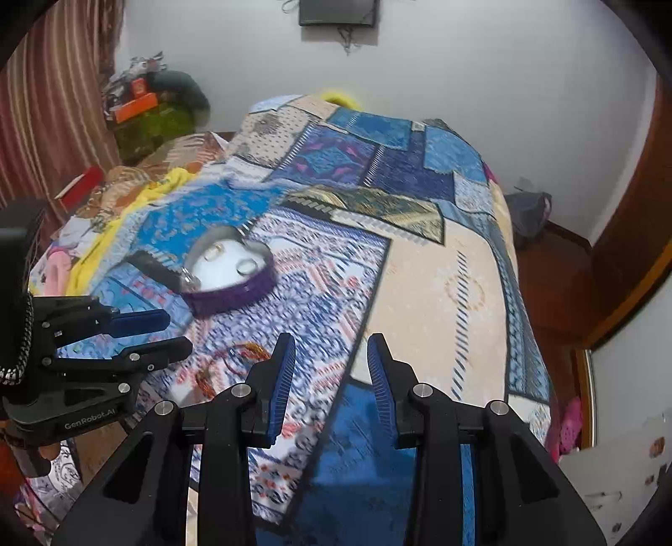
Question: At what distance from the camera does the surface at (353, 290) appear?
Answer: Approximately 10.7 inches.

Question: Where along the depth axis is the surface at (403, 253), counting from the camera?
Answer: 12.5 inches from the camera.

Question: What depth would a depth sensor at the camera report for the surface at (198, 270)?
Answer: 9.8 inches or so.

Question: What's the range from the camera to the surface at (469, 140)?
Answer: I'd say 46.6 inches.

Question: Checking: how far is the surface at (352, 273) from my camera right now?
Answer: Close to 11.3 inches.

